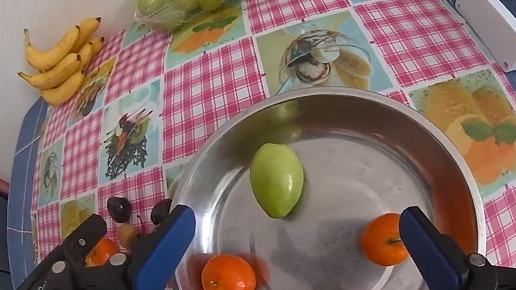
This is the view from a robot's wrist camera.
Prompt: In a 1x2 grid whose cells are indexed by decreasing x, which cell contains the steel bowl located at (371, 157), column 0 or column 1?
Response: column 0

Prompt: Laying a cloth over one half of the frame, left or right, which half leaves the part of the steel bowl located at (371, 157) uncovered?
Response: left

